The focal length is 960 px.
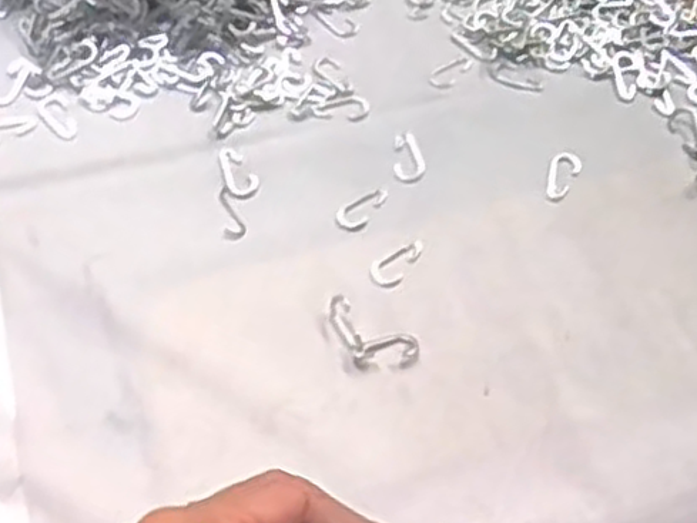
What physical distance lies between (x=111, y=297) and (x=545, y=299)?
0.809 ft

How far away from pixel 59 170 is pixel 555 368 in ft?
1.057

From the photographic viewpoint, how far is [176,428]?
0.509 meters

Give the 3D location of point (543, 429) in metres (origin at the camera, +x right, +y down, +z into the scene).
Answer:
(0.104, 0.089, 0.505)

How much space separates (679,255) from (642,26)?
0.608 ft

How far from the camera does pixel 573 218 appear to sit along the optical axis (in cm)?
58.1

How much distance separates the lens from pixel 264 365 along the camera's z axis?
524 mm

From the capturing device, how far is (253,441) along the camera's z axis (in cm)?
50.3

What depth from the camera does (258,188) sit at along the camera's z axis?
0.589m

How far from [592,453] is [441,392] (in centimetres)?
8.5

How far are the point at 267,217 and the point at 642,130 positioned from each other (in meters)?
0.253

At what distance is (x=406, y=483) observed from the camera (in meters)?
0.491

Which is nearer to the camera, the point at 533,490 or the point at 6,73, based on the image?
the point at 533,490

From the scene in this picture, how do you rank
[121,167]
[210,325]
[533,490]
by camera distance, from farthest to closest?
[121,167] > [210,325] > [533,490]

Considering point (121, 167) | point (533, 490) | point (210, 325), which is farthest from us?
point (121, 167)

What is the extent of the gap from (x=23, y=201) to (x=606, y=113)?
0.375m

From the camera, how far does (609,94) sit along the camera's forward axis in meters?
0.634

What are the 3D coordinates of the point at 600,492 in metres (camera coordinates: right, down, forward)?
(0.129, 0.118, 0.486)

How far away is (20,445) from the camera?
0.498 meters

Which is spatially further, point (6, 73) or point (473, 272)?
point (6, 73)

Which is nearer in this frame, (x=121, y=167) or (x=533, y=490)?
(x=533, y=490)

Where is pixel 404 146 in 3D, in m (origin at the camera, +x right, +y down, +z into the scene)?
(0.035, -0.074, 0.607)

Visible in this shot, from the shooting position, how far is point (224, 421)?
50.9cm
